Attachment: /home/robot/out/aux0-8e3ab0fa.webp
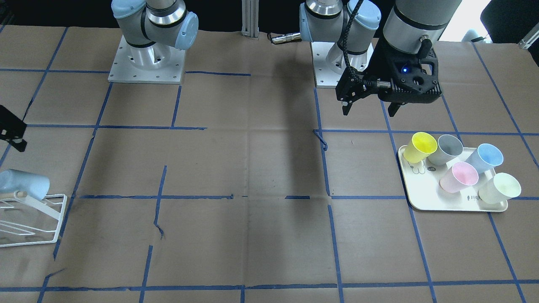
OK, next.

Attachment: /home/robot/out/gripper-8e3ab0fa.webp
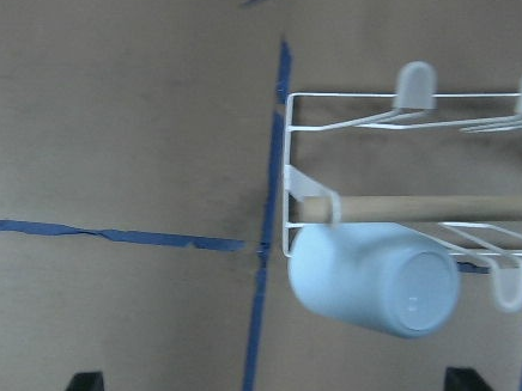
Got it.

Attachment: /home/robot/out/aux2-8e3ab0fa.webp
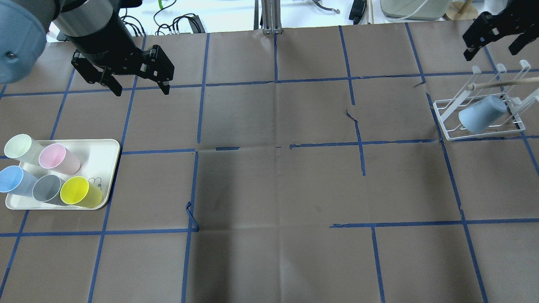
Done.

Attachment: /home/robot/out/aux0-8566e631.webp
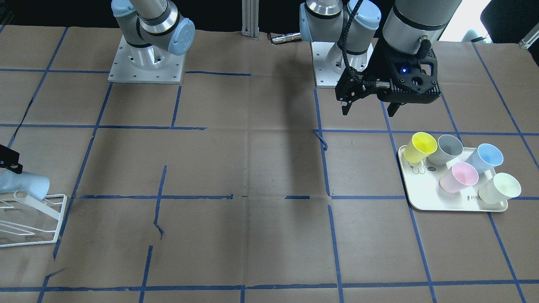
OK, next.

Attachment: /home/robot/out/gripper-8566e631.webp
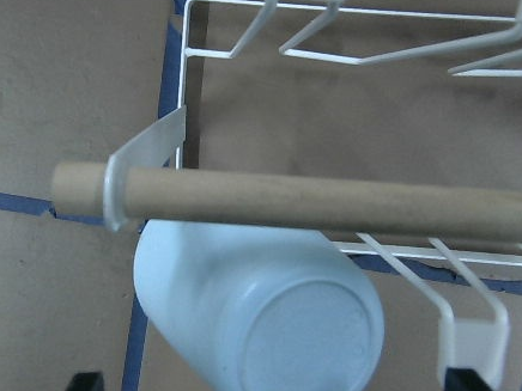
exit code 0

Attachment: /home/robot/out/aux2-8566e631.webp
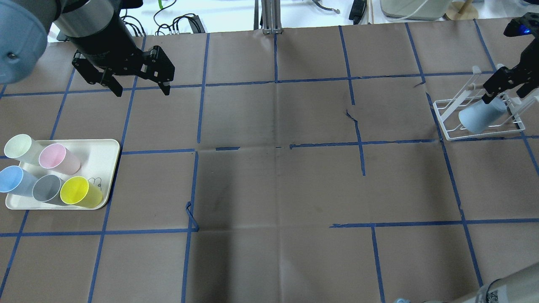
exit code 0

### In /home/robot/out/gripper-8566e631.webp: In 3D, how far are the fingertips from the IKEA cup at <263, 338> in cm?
1.6

